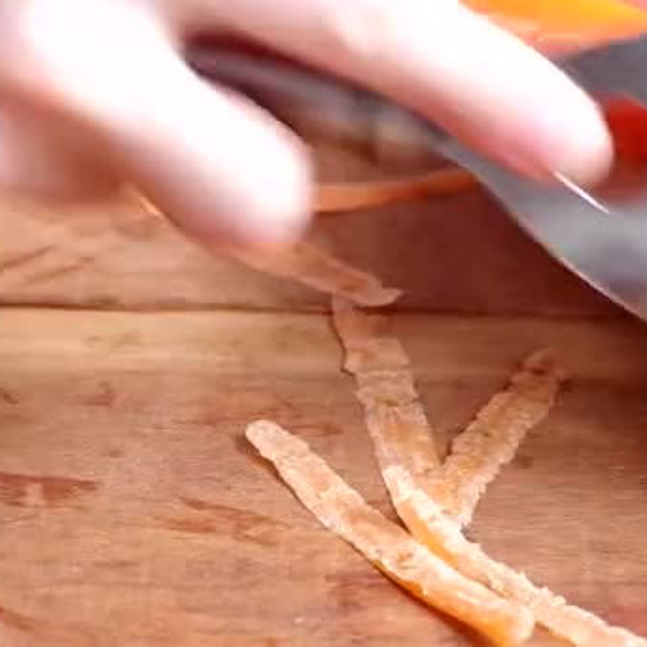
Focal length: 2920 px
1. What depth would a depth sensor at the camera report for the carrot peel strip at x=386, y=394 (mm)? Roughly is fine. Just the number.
534
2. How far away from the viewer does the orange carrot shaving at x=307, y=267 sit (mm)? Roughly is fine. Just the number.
556
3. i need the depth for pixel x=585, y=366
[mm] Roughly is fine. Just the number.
545
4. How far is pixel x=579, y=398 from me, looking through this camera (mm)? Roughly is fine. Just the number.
538
